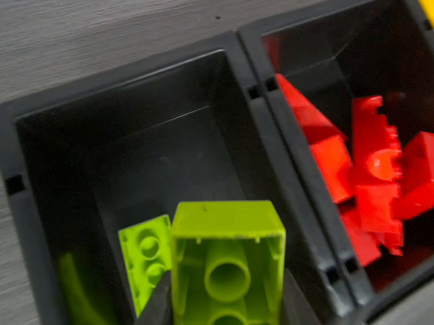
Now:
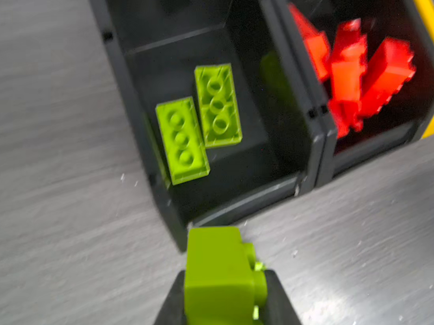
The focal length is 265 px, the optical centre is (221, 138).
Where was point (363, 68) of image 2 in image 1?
[396, 176]
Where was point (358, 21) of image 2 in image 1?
[380, 98]
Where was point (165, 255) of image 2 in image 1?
out of view
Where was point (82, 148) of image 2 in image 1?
[16, 290]
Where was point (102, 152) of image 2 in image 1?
hidden
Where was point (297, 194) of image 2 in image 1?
out of view
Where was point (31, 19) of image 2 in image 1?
out of view
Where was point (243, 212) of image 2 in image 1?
out of view
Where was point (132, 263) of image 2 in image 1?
out of view
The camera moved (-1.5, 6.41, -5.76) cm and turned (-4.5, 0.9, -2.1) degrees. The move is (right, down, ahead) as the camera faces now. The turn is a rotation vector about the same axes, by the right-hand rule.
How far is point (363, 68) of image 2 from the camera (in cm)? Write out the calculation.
Match in image 1: (396, 176)
Lens distortion: small, but non-square pixels can throw off triangulation
Depth ≈ 21.8 cm
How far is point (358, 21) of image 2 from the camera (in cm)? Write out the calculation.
Match in image 1: (380, 98)
Lens distortion: small, but non-square pixels can throw off triangulation
Depth ≈ 25.0 cm
